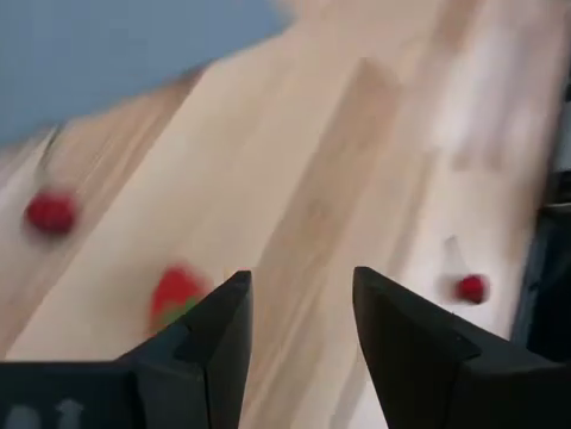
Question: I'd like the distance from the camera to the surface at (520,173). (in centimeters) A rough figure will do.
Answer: 39 cm

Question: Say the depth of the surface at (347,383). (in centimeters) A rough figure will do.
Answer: 25 cm

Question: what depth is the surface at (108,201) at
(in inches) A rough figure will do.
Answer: 8 in

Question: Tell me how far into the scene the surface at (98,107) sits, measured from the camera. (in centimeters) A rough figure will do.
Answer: 20 cm

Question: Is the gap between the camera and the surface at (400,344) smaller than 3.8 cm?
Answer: no

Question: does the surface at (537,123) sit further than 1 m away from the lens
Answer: no

